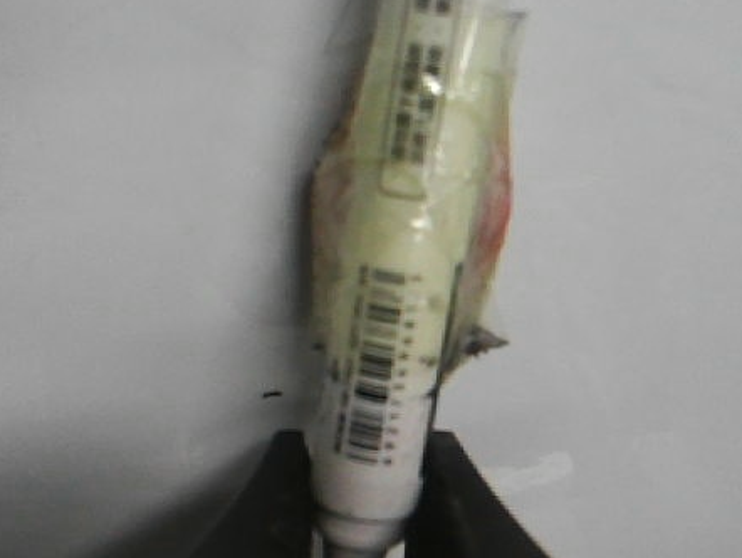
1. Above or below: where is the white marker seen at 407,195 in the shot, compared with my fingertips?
In the shot, the white marker seen at 407,195 is above the fingertips.
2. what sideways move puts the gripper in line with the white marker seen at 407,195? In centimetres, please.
Looks like 0.5 centimeters to the right.
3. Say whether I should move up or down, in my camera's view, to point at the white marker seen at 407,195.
I'd say up.
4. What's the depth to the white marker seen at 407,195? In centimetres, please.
Estimated at 9.5 centimeters.
